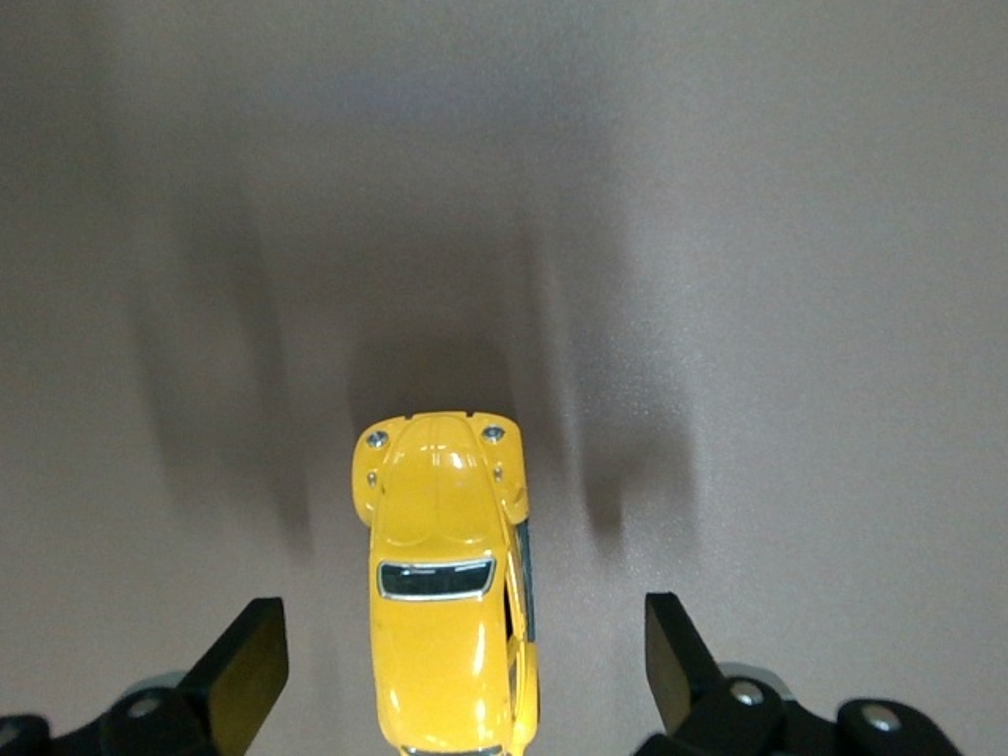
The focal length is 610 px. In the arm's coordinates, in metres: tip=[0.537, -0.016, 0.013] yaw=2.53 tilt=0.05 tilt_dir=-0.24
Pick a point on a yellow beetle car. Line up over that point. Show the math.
Yellow beetle car: pixel (449, 600)
Going straight down, the gripper lands at: (467, 602)
Error right in the picture ≈ -0.001 m
Error up in the picture ≈ 0.017 m
Picture right, in the arm's axes = (cos(yaw), sin(yaw)) = (cos(2.53), sin(2.53)) = (-0.819, 0.574)
Picture up, in the arm's axes = (-sin(yaw), cos(yaw)) = (-0.574, -0.819)
Move = error right · picture right + error up · picture up = -0.001 · (-0.819, 0.574) + 0.017 · (-0.574, -0.819) = (-0.009, -0.014) m
Target = tip + move = (0.537, -0.016) + (-0.009, -0.014) = (0.528, -0.030) m
Length of the move = √((-0.009)² + (-0.014)²) = 0.017 m
Lined up already (within 0.02 m)? 0.017 < 0.02, so yes
